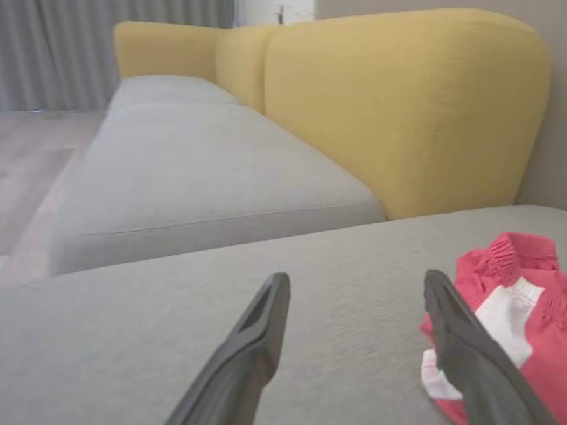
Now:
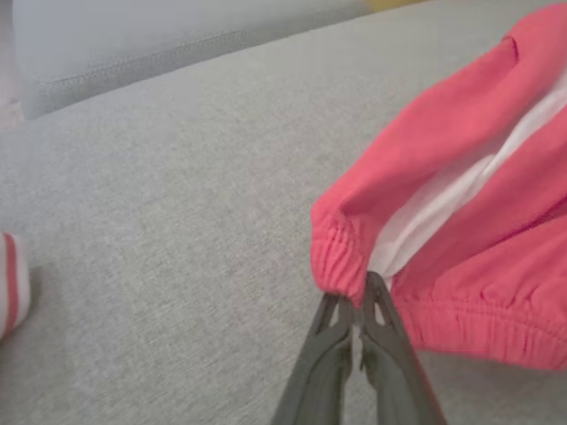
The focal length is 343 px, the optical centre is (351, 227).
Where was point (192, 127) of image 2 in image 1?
[149, 352]
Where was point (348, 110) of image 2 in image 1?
[298, 364]
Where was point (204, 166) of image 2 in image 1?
[134, 412]
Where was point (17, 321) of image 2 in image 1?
out of view
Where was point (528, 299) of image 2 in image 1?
out of view
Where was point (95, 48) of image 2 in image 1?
[130, 212]
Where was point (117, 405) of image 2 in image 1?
out of view
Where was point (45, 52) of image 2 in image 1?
[89, 206]
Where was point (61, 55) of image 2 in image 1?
[100, 212]
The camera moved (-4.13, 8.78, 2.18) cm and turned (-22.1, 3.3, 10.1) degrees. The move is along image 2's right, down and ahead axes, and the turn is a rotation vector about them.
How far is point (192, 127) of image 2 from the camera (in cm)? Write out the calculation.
Match in image 1: (149, 352)
Lens distortion: small
With the camera's turn undone = (149, 352) rotated by (22.1, -3.3, -10.1) degrees = (152, 250)
Shift in y = 250 - 127 = 123 px
Pixels from centre = 250 - 227 = 23 px
Depth = (focal length * move down - pixels from centre * move ahead) / shift = (343 * 8.78 - 23 * 2.18) / 123 = (3011.54 - 50.14) / 123 = 2961.4 / 123 = 24.1 cm
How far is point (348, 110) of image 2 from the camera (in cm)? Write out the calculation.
Match in image 1: (298, 364)
Lens distortion: small
With the camera's turn undone = (298, 364) rotated by (22.1, -3.3, -10.1) degrees = (294, 234)
Shift in y = 234 - 110 = 124 px
Pixels from centre = 234 - 227 = 7 px
Depth = (focal length * move down - pixels from centre * move ahead) / shift = (343 * 8.78 - 7 * 2.18) / 124 = (3011.54 - 15.26) / 124 = 2996.28 / 124 = 24.2 cm
